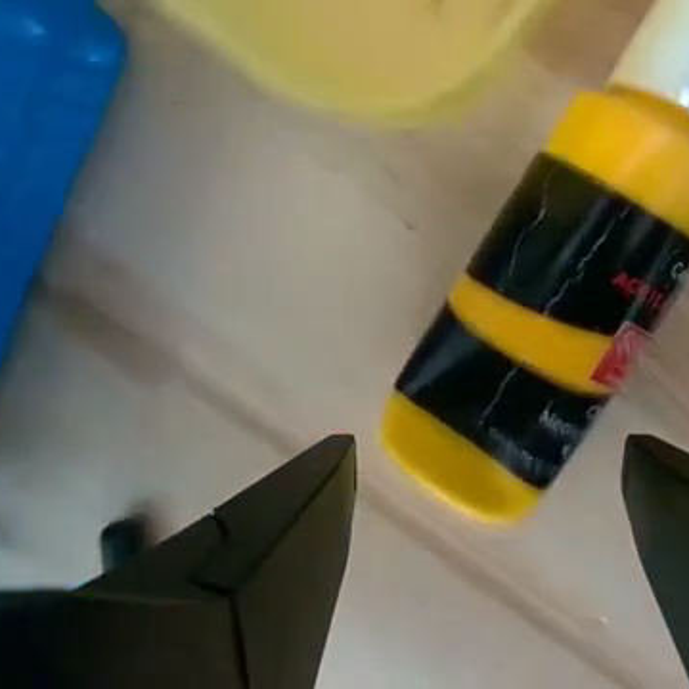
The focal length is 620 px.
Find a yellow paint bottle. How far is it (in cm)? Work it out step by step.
Pixel: (586, 288)
Opposite edges: (518, 184), (678, 286)
Size in pixels = sqrt((678 - 518)^2 + (286 - 184)^2) = 190 px
Real size: about 3.3 cm
Depth = focal length * real size / size in pixels = 620 * 3.3 / 190 = 10.8 cm
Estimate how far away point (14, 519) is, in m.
0.165
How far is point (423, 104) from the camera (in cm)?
13.0
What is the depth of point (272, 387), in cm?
14.8
